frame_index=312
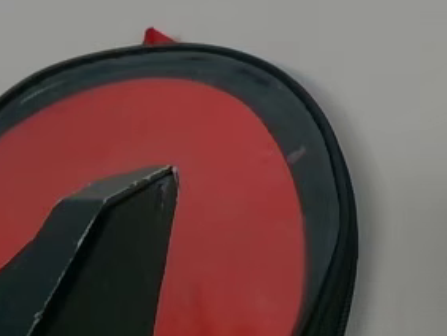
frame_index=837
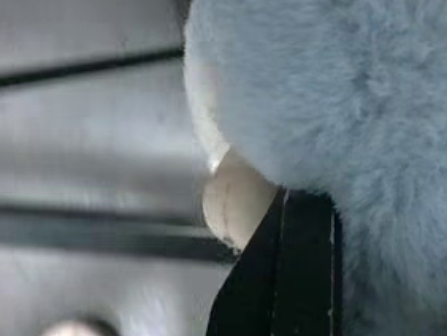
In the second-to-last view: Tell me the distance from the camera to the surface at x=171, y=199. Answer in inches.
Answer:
around 4 in
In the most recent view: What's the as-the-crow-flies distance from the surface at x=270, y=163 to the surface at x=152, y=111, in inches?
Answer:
around 30 in
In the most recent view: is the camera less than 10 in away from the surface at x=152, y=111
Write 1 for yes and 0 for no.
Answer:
0
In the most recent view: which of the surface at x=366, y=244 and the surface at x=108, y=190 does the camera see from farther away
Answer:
the surface at x=108, y=190
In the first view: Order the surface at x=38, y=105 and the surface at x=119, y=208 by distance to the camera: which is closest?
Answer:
the surface at x=119, y=208
